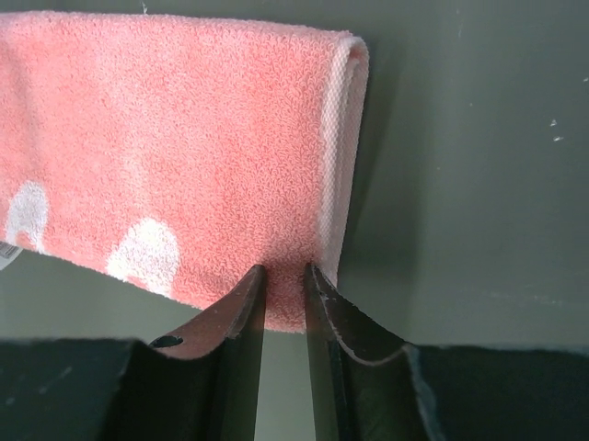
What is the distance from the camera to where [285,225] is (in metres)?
0.14

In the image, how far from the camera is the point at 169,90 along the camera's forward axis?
14.6 centimetres

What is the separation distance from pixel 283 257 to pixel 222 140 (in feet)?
0.17

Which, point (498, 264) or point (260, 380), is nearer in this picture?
point (498, 264)

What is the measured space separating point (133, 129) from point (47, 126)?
0.06 meters

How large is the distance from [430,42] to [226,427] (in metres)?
0.14

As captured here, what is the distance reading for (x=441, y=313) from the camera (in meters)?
0.14

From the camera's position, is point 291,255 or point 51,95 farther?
point 51,95

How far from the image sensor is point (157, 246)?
161mm

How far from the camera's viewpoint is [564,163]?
0.388 feet

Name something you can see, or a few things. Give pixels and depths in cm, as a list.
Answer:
- coral towel [184, 138]: 14.8 cm

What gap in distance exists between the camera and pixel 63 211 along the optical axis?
178 millimetres

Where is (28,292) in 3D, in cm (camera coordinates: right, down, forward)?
(-17.4, 4.5, 23.2)

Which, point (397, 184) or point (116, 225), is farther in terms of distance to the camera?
point (116, 225)

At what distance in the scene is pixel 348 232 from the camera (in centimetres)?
14.8

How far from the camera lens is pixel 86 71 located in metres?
0.16

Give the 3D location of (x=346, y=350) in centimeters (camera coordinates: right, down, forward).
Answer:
(1.0, 2.3, 6.6)

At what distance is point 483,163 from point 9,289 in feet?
0.95
